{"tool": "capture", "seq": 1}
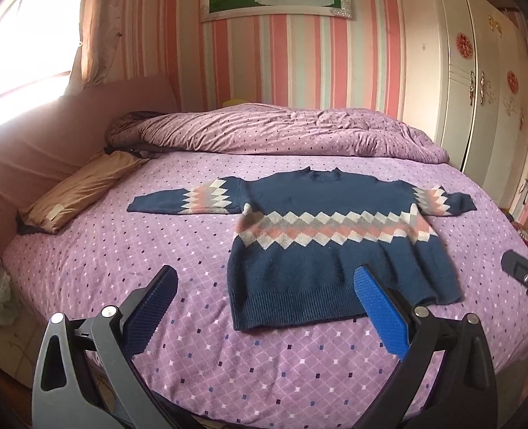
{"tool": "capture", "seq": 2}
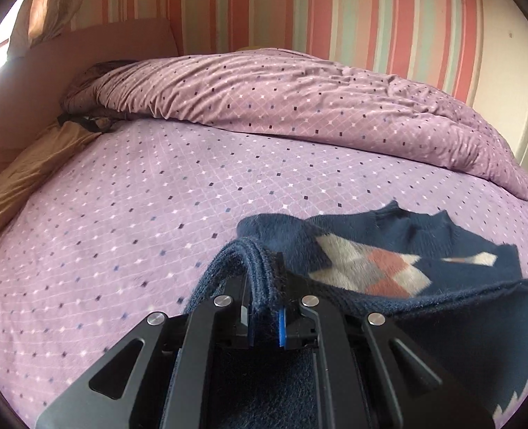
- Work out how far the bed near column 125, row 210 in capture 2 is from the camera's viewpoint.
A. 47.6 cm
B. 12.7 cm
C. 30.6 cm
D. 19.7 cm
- C
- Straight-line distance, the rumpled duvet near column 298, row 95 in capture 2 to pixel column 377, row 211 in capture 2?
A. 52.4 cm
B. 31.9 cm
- B
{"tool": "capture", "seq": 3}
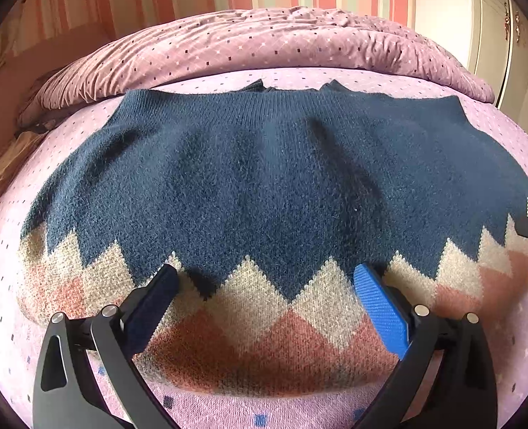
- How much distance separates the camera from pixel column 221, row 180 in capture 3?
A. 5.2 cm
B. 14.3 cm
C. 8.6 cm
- B
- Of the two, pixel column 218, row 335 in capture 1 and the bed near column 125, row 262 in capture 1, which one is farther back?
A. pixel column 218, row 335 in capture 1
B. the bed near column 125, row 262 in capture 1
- B
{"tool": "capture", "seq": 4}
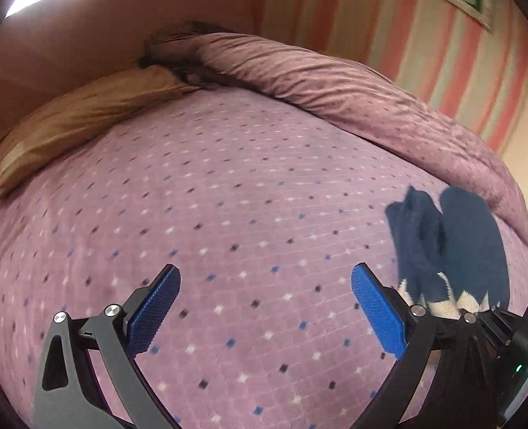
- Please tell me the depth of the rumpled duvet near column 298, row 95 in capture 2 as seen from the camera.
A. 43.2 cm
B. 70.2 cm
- A
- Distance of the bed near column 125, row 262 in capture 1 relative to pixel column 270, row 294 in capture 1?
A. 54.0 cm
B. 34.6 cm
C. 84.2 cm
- B
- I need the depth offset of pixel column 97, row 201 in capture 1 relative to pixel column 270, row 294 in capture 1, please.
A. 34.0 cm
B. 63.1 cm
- A
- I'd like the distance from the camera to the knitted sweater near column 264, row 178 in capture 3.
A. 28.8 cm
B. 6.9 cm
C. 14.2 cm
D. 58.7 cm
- C
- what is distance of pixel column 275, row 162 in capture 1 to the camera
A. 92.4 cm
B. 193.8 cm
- A
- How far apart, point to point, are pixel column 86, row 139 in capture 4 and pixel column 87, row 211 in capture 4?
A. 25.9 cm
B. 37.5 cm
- A
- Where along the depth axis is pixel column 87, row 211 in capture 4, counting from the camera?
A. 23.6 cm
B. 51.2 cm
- A
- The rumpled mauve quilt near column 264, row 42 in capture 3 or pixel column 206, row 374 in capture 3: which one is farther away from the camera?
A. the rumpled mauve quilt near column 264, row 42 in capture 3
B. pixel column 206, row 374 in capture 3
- A
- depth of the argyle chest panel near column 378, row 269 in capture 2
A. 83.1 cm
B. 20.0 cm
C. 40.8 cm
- B
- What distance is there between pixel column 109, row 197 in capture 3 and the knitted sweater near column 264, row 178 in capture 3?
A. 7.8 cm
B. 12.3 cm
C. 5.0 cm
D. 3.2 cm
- B
